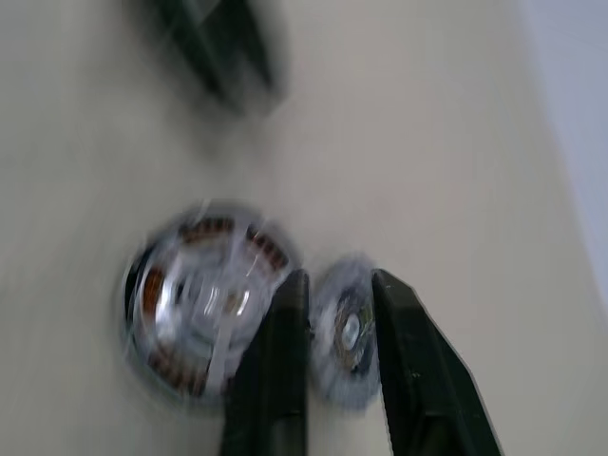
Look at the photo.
Estimate the real-world distance between the spot at pixel [177, 228] and the spot at pixel [406, 297].
approximately 111 millimetres
I'd like the distance from the camera to the spot at pixel [275, 246].
approximately 185 millimetres
Could you estimate how far the spot at pixel [236, 292] is from the camera?
approximately 165 millimetres
